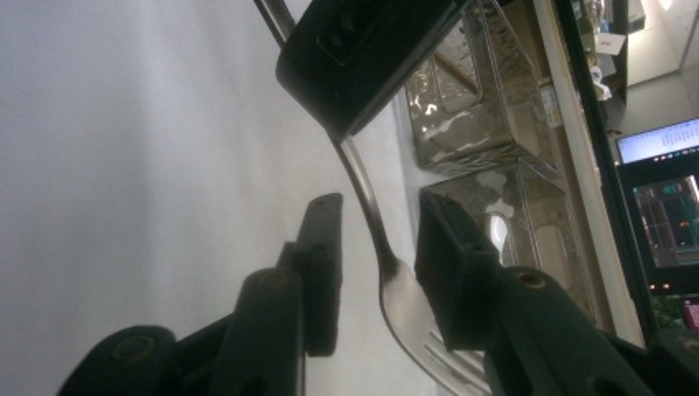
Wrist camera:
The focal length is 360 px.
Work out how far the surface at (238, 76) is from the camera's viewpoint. 0.164 meters
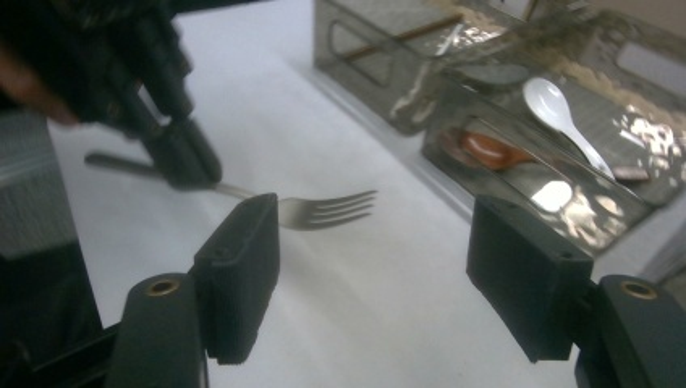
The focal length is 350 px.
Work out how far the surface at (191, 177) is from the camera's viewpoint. 0.197 meters
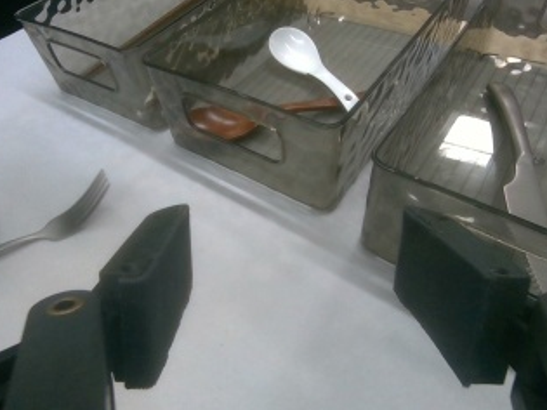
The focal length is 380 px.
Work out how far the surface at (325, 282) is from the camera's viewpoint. 0.227 meters
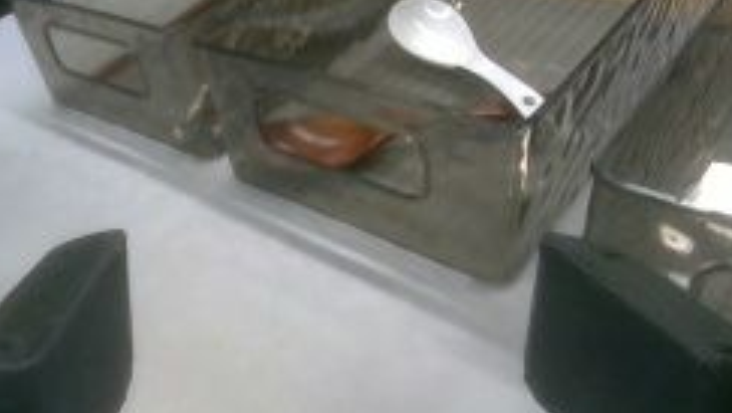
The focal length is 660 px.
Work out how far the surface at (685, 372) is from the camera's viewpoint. 0.073 meters
